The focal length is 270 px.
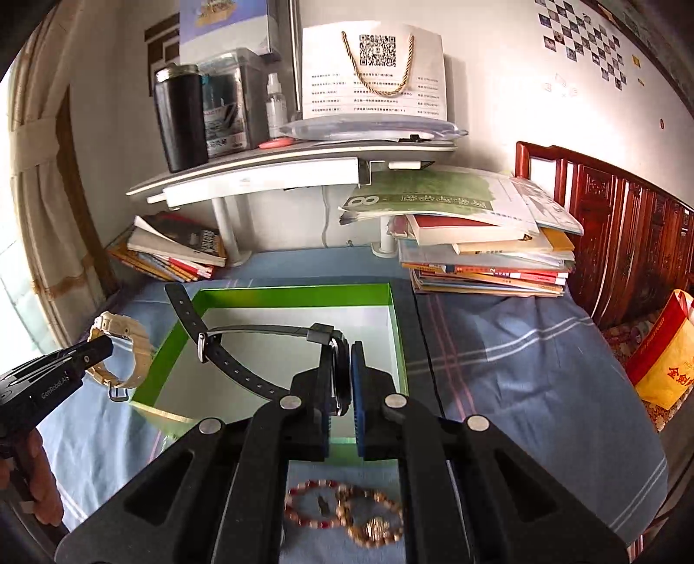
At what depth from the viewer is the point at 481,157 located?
489 mm

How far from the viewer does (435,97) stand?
34.2 centimetres

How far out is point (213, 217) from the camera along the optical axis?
57.7 centimetres

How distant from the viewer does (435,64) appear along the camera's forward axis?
30.7cm

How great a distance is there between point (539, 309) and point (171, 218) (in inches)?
30.71

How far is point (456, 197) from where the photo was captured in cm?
31.3

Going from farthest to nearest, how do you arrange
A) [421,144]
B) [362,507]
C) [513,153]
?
[513,153] → [421,144] → [362,507]

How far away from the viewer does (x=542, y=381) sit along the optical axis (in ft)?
0.809

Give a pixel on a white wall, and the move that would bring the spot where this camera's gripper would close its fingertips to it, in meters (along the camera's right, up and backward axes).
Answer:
(498,90), offset (0.337, 0.453, -0.265)

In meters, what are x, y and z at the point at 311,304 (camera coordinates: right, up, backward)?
(-0.042, -0.029, -0.351)

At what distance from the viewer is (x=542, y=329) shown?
1.017 ft

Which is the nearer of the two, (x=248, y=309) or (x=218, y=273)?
(x=248, y=309)

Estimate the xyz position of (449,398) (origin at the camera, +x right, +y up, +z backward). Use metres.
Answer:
(0.117, -0.127, -0.258)

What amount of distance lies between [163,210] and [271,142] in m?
0.443

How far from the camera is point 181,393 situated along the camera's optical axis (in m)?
0.264

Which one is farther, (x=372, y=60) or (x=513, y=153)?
(x=513, y=153)

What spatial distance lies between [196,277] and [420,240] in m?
0.434
